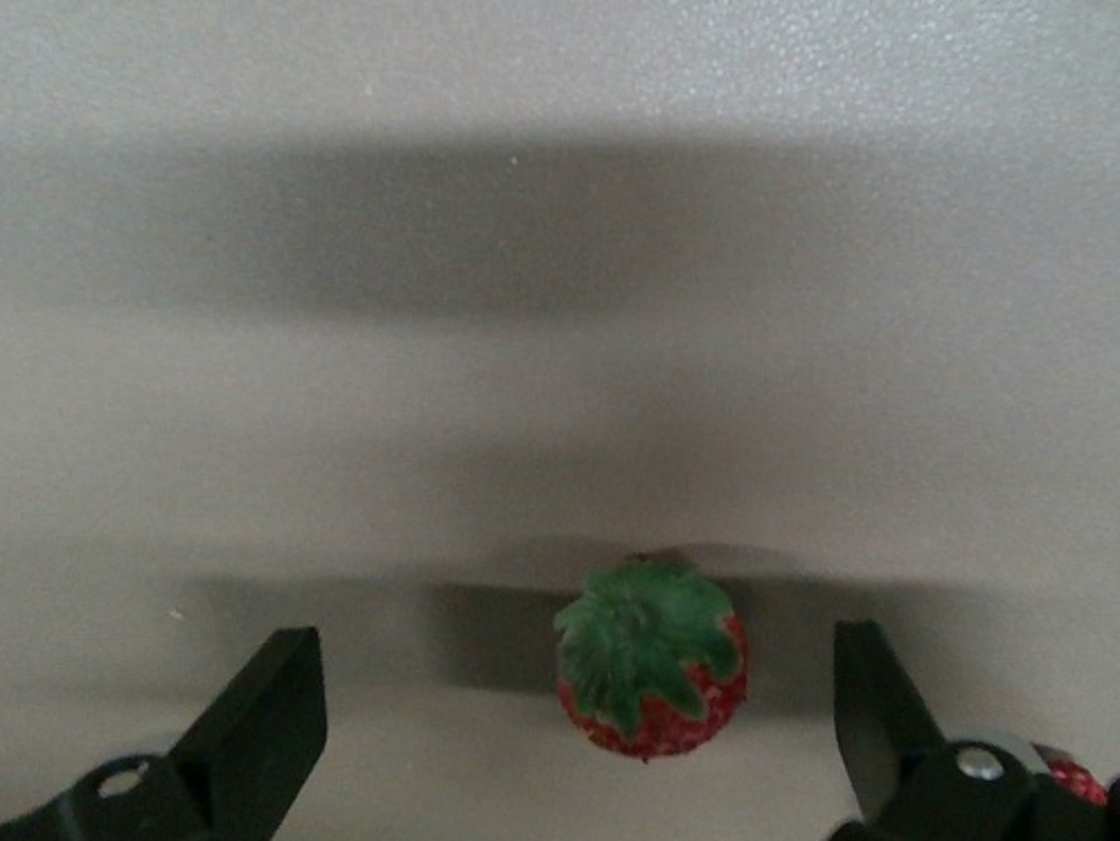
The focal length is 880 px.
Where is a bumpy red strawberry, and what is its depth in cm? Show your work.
Pixel: (650, 648)
Endpoints: (646, 559), (658, 755)
Span in pixels = sqrt((658 - 646)**2 + (755 - 559)**2) = 196 px
True span ~ 3.2 cm
Depth = focal length * true span / span in pixels = 880 * 3.2 / 196 = 14.4 cm
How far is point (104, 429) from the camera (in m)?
0.16
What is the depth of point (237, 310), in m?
0.15
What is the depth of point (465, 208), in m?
0.15
